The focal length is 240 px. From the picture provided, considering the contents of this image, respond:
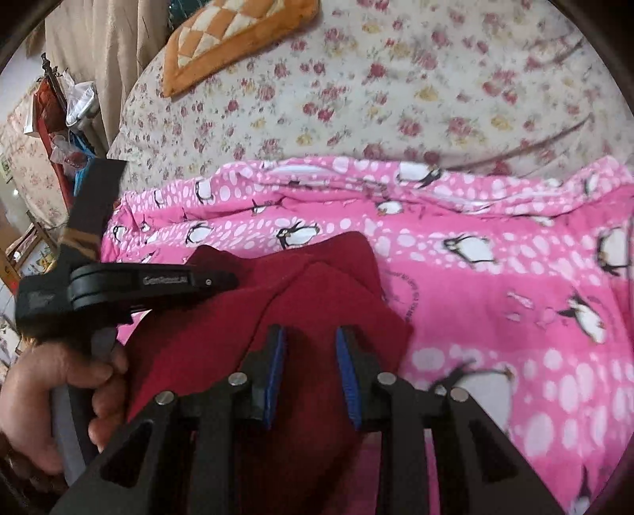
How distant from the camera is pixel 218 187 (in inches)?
13.42

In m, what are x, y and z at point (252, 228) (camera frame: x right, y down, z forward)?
(-0.072, -0.056, 0.315)

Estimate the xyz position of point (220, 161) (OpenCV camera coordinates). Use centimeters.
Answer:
(-14.9, -18.8, 37.1)

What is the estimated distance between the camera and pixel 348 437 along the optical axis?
87 mm

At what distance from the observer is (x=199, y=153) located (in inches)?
15.73

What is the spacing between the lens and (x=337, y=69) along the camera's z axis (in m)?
0.258

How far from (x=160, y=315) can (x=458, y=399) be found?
0.600ft

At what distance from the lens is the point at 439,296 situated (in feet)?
0.487

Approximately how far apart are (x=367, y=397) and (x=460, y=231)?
19.8 cm

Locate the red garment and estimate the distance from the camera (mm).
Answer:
[246, 317], 140 mm

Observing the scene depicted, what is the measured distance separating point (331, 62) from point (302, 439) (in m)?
0.414

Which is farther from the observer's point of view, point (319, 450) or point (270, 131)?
point (270, 131)

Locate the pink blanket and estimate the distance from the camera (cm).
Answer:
(495, 277), 14.4 cm

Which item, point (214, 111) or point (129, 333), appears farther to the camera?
point (214, 111)

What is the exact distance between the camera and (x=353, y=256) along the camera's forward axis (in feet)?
0.540

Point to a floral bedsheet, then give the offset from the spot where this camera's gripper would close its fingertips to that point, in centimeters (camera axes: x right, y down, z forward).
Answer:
(356, 99), offset (6.5, -26.1, 12.6)

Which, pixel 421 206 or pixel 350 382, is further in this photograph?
pixel 421 206

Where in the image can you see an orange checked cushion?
[234, 35]

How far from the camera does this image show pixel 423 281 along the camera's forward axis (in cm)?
16.3

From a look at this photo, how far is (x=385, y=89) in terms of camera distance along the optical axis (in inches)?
9.27

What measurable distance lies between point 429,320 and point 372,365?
72 millimetres
